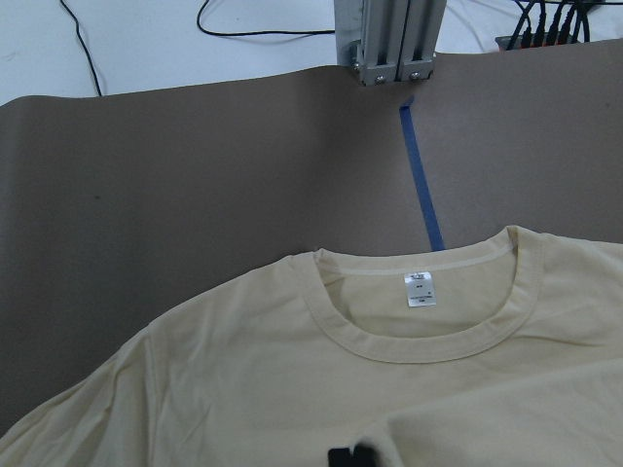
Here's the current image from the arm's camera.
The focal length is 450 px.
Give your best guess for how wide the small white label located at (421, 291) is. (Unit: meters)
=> 0.020
